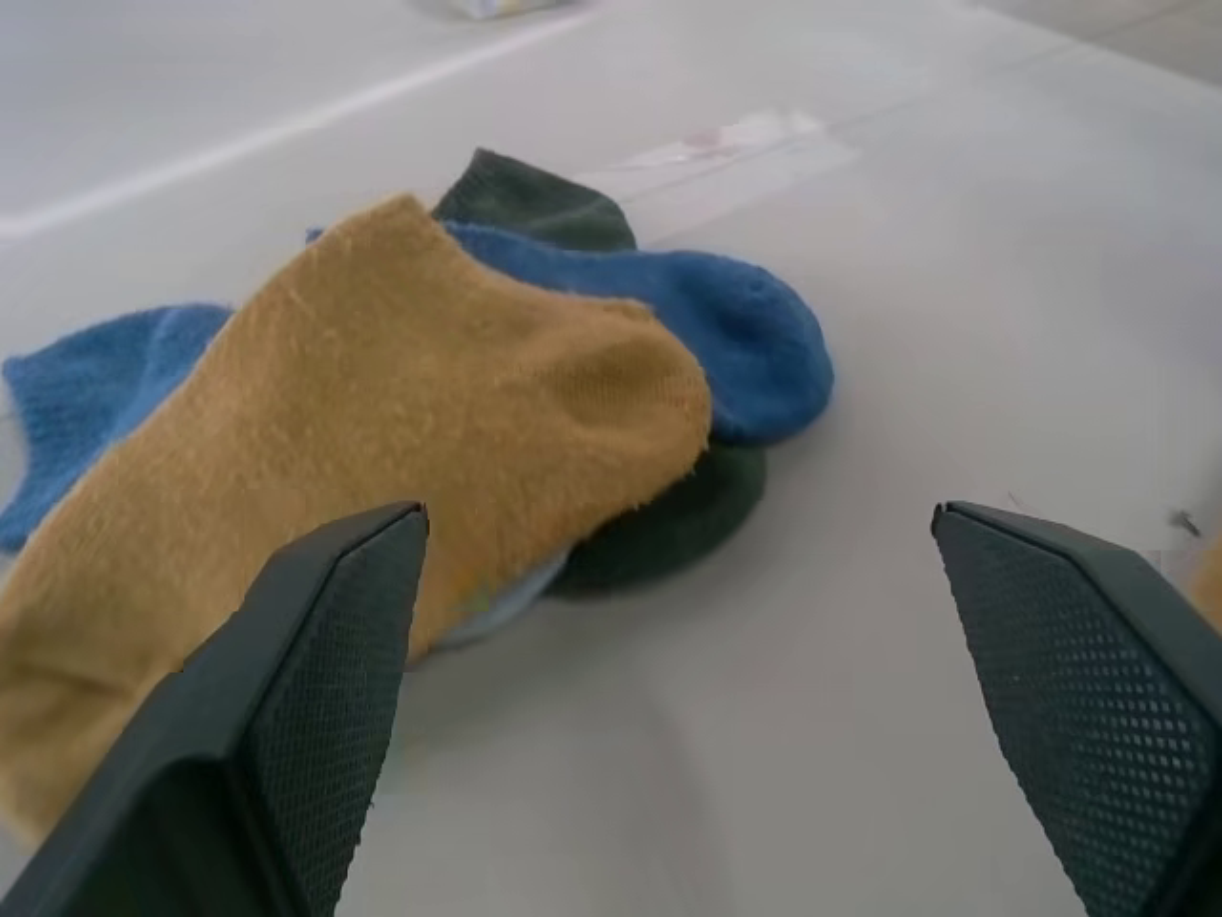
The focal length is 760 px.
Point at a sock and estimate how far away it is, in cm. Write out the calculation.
Location: (503, 191)
Edges: (458, 183), (627, 223)
Span in pixels = sqrt((627 - 458)**2 + (223 - 183)**2) = 174 px
Actual span ~ 5.8 cm
Distance = focal length * actual span / span in pixels = 760 * 5.8 / 174 = 25.3 cm
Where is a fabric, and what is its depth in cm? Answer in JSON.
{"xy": [392, 371], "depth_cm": 14.7}
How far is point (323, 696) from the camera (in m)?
0.068
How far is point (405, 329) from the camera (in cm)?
15.2
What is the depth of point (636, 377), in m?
0.163
